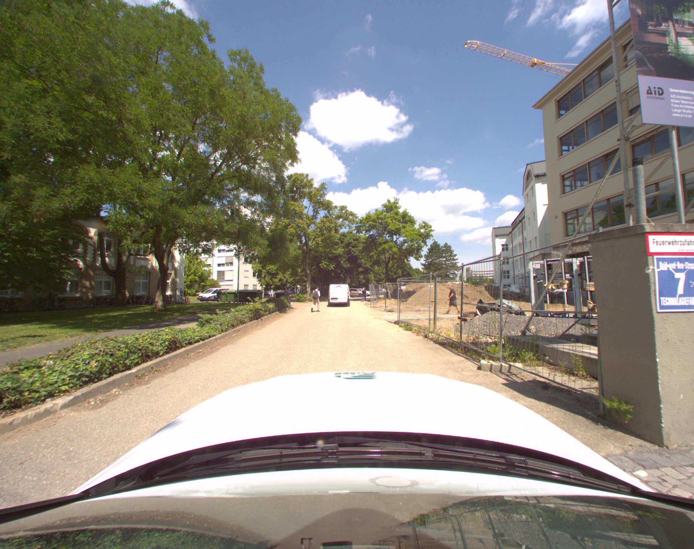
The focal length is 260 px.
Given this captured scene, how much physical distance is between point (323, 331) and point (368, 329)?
1.73 metres

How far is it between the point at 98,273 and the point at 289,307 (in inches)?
707

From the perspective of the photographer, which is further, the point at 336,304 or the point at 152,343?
the point at 336,304

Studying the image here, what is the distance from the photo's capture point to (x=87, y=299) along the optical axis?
21.5 meters

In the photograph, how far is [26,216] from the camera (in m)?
8.09

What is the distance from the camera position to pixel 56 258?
10.9 m

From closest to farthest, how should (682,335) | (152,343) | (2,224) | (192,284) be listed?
(682,335), (152,343), (2,224), (192,284)

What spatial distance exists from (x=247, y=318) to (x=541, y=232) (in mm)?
41256

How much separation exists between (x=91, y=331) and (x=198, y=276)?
38.3m

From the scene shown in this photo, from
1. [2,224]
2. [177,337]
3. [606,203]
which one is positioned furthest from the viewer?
[606,203]

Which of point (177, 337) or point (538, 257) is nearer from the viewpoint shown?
point (538, 257)

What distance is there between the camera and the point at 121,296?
18.8 metres

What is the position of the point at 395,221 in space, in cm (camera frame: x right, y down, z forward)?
(545, -638, 3245)

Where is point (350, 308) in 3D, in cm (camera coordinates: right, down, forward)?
(-10, 287, 2149)

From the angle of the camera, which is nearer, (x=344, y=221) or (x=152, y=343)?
(x=152, y=343)

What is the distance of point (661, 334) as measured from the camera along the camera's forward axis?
2401 millimetres

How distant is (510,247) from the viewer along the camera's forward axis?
7707cm

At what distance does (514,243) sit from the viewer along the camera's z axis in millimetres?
72144

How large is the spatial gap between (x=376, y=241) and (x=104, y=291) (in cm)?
2688

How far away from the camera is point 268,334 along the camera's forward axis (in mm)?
8516

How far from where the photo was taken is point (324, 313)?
55.9 feet

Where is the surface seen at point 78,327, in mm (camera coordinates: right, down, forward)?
(-9445, 1865, 8978)

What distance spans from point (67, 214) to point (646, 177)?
1263cm
